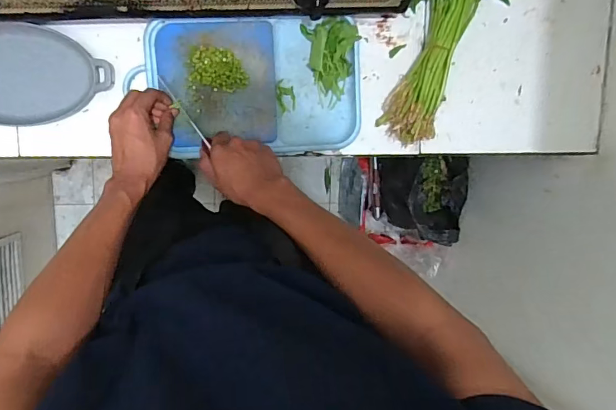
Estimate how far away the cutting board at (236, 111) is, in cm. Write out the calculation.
Edges: (122, 88), (359, 79)
Physical size: about 34.2 cm
Size in the image = sqrt((359 - 122)^2 + (88 - 79)^2) = 237 px
Focal length: about 450 px
Distance from the camera = focal length * physical size / size in the image = 450 * 34.2 / 237 = 64.9 cm
